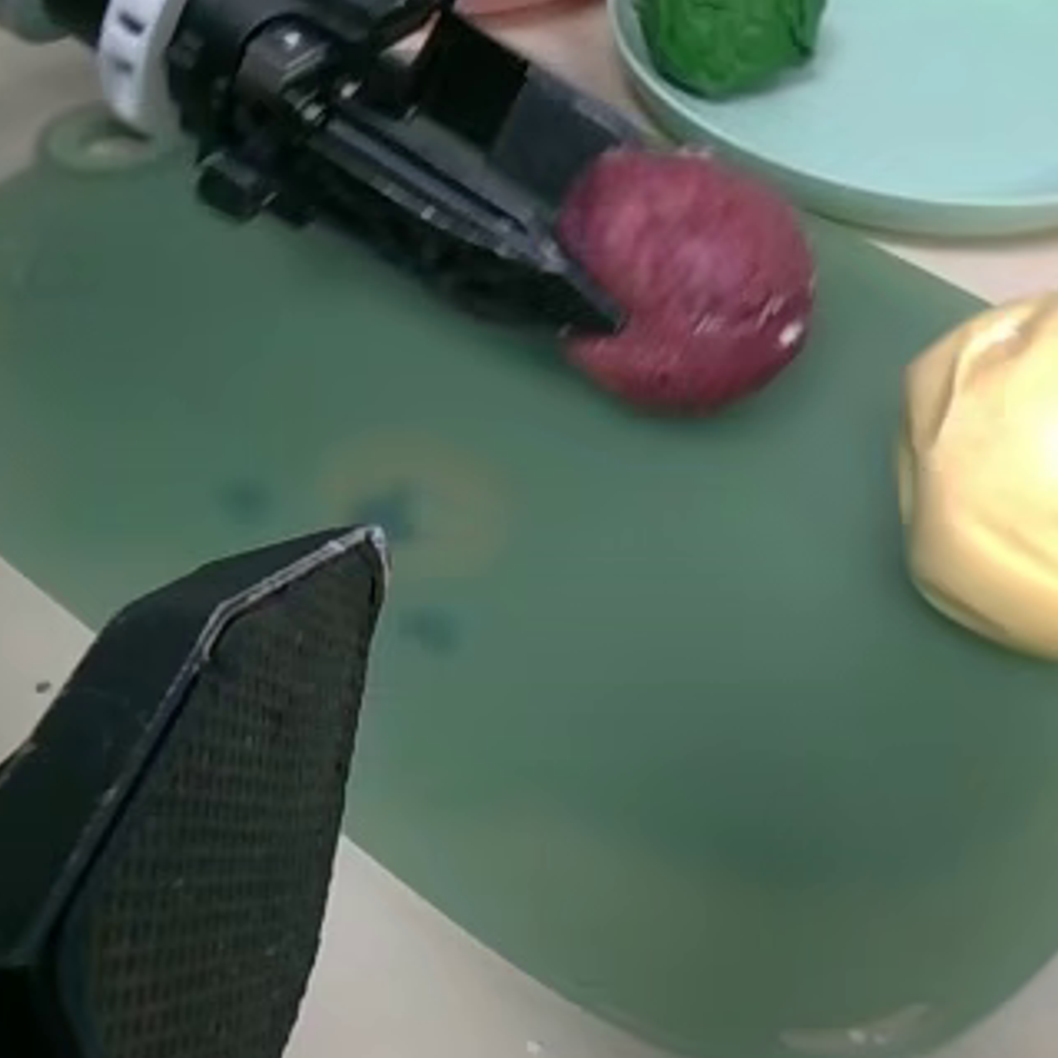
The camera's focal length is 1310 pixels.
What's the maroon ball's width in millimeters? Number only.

49

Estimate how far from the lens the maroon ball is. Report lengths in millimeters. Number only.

273

